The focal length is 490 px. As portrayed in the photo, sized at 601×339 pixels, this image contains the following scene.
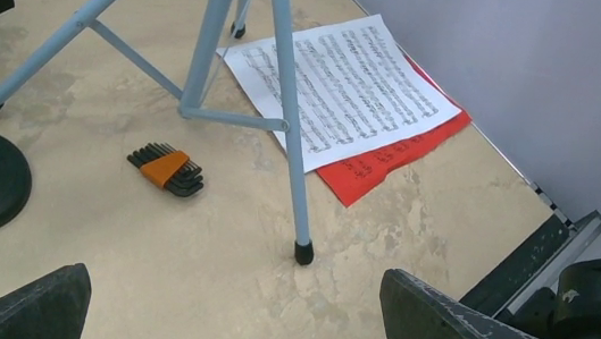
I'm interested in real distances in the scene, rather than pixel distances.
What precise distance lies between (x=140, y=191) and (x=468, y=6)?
22.16 inches

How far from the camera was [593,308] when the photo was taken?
0.430 metres

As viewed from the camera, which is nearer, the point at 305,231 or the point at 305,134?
the point at 305,231

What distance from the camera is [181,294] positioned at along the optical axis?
43.5cm

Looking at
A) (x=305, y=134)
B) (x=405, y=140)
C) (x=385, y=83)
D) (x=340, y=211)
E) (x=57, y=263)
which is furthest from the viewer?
(x=385, y=83)

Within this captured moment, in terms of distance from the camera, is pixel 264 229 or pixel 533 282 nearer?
pixel 264 229

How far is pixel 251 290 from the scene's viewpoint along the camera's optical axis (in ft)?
1.523

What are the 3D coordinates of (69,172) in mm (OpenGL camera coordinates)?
(-225, -3, -459)

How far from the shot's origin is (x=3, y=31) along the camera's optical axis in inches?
20.63

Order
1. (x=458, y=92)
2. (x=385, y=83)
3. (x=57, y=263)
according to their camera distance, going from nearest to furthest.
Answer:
(x=57, y=263) → (x=385, y=83) → (x=458, y=92)

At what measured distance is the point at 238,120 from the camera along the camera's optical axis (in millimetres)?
450

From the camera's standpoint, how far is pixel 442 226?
611 mm

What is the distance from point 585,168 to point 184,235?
573mm

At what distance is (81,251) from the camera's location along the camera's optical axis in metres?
0.420

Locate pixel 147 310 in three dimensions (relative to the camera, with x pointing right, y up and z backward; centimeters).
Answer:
(-13.5, -12.3, -41.3)

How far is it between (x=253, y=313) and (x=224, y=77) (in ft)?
0.991

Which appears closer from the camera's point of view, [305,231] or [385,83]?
[305,231]

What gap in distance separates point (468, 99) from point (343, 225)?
379mm

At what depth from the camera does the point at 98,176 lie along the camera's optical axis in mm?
469

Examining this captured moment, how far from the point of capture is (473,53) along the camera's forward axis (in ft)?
2.566

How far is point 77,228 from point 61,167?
0.227 ft

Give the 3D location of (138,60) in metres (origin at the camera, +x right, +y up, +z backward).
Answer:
(-0.154, 0.103, -0.458)

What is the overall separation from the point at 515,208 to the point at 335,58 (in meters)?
0.321
